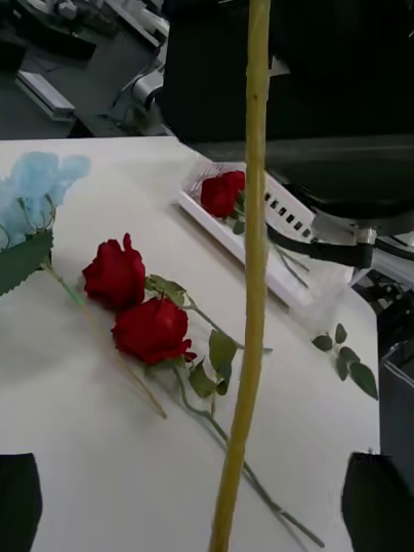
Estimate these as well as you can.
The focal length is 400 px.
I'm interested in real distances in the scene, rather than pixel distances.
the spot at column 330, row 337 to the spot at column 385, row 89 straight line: 70.2 centimetres
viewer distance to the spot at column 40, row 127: 226.1 centimetres
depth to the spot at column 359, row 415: 64.4 centimetres
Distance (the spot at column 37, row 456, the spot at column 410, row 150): 32.3 centimetres
